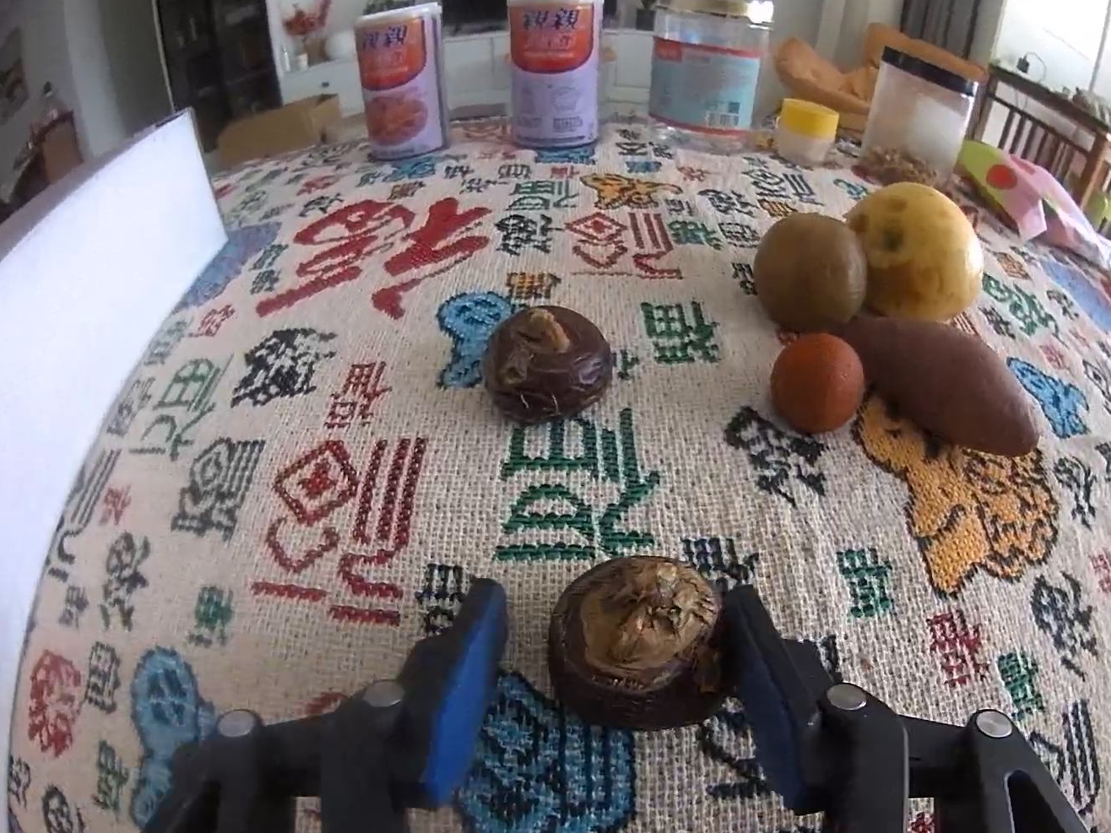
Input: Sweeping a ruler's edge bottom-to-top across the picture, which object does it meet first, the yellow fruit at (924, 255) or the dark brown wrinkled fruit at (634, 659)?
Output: the dark brown wrinkled fruit
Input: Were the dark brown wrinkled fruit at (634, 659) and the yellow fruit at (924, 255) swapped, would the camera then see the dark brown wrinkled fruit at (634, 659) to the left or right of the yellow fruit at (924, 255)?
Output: right
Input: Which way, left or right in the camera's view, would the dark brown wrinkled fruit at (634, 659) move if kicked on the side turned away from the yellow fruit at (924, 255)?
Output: right
